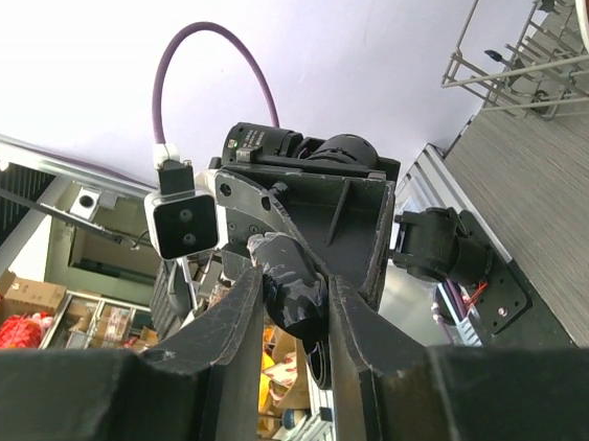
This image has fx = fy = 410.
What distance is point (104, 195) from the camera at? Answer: approximately 77.6 cm
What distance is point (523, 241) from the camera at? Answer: approximately 51.7 cm
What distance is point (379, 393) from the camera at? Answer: approximately 5.1 cm
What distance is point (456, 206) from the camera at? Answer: approximately 65.9 cm
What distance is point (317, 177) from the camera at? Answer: approximately 22.2 cm
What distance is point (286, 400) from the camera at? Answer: approximately 248.6 cm
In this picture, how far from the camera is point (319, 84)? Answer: approximately 71.6 cm
